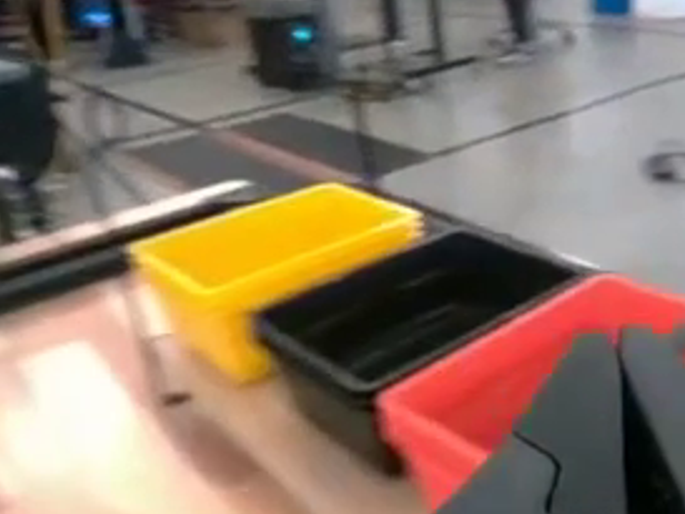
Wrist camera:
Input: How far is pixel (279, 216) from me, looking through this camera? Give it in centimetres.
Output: About 61.6 centimetres.
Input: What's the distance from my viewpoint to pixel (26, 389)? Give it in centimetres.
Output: The depth is 66.9 centimetres.
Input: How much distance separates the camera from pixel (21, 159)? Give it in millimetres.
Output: 1478 millimetres from the camera.
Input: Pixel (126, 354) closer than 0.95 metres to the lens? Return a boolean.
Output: True
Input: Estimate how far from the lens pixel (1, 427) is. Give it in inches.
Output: It's roughly 24.6 inches from the lens.
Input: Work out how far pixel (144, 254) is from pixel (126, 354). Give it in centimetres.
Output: Looks like 16.7 centimetres.
